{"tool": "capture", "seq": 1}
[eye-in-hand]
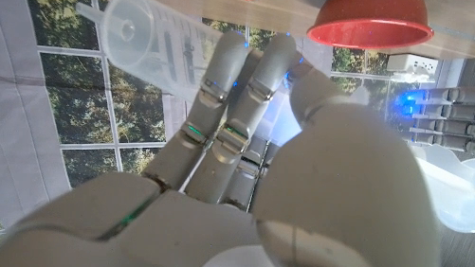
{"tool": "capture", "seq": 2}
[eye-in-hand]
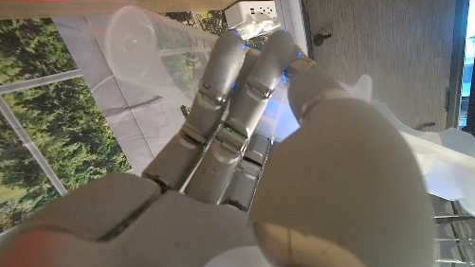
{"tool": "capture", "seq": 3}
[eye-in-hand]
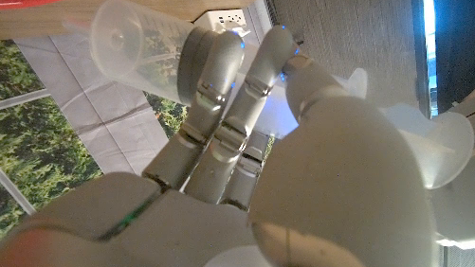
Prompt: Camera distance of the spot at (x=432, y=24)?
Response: 129 cm or so.

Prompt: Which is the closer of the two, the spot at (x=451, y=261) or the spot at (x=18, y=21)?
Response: The spot at (x=18, y=21).

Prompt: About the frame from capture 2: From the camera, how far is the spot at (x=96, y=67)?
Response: Looks like 45 cm.

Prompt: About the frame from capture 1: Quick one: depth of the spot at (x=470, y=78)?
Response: It's about 136 cm away.

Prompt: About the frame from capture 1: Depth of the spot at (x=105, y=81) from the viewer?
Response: It's roughly 54 cm from the lens.

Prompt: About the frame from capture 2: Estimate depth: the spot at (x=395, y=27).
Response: About 133 cm.

